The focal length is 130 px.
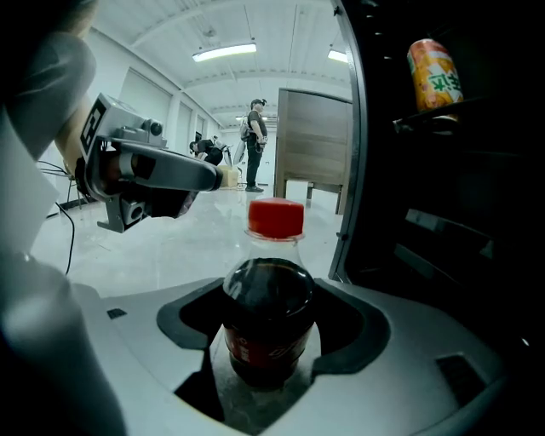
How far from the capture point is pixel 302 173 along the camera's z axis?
2.381 feet

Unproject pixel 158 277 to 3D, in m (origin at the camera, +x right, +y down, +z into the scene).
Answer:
(-0.231, 0.125, 0.198)

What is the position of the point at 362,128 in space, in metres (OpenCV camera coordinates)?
(0.110, -0.107, 0.117)

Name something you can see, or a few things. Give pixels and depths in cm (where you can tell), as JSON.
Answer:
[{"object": "bottle", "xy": [268, 314]}, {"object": "standing person", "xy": [254, 141], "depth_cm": 197.6}]

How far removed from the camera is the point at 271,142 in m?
5.360

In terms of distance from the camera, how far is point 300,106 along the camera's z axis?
0.608 m

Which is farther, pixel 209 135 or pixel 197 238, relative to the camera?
pixel 209 135

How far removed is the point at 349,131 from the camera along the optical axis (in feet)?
2.093

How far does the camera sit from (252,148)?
200.2 cm

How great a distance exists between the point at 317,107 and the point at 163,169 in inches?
34.70

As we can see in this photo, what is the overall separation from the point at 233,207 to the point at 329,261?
0.709 metres

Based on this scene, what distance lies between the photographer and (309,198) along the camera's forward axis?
4.944 feet

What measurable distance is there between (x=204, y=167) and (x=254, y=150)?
2191mm

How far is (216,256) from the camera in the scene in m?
0.299

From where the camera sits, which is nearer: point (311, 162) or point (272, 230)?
point (272, 230)

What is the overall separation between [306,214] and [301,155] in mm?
355

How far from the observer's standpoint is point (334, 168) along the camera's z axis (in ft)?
2.332

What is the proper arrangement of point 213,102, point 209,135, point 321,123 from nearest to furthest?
1. point 321,123
2. point 213,102
3. point 209,135
